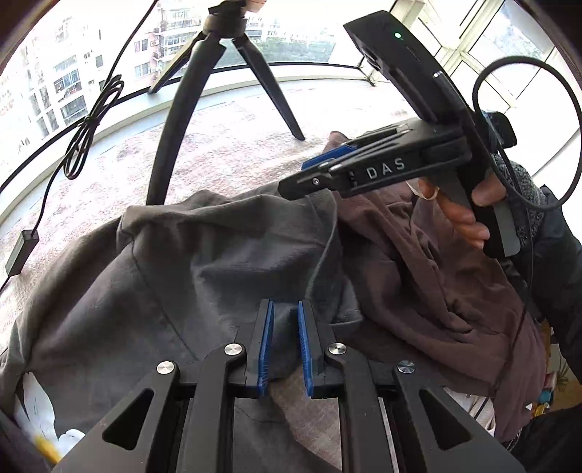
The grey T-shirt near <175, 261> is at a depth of 13.2 centimetres.
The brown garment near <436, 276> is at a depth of 17.4 centimetres.
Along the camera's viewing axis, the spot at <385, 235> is 16.7 centimetres out.
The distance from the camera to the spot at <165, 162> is 13.5 centimetres.
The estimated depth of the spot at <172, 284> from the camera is 12.8 centimetres.
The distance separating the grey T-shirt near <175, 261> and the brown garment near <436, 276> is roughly 21.7 centimetres.
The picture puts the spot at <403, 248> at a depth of 16.1 centimetres.
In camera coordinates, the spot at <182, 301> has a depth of 12.8 centimetres.
